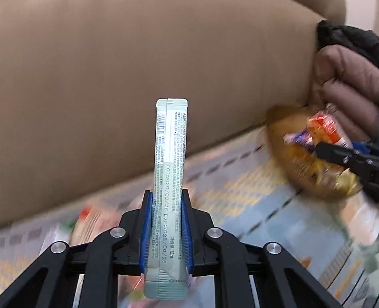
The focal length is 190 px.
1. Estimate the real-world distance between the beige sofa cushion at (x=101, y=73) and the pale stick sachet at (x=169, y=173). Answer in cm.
~17 cm
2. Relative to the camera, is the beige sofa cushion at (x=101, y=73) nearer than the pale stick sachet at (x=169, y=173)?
No
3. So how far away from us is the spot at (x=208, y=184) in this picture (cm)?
~35 cm
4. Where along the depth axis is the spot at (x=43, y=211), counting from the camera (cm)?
~23 cm
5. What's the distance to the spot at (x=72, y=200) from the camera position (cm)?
~26 cm
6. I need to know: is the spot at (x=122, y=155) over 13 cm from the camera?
Yes
